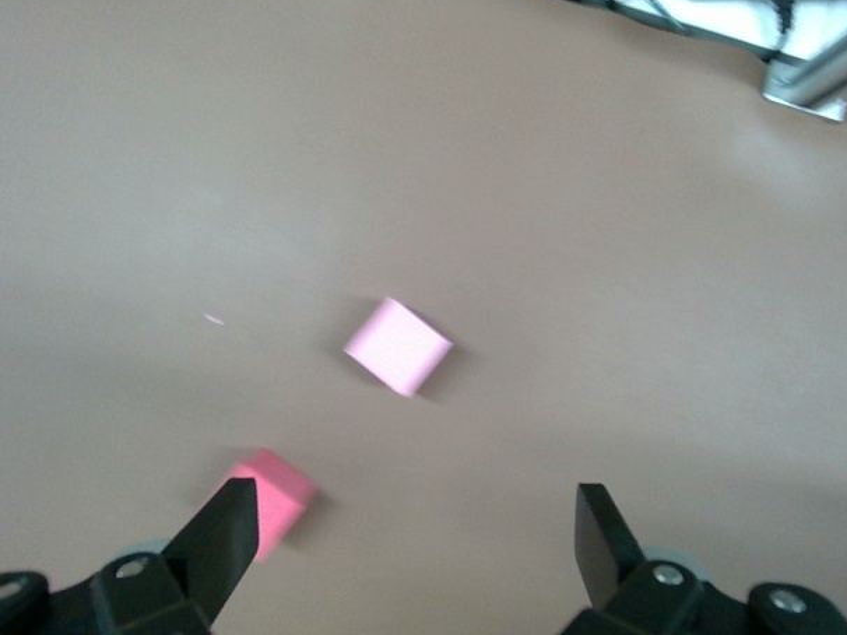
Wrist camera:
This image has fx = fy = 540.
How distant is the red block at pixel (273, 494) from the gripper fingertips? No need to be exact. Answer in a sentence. Distance from the claw tips to the red block at pixel (273, 494) is estimated at 0.33 meters.
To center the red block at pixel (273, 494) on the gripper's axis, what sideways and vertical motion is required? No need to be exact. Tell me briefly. Go 0.14 meters to the left and 0.12 meters down.
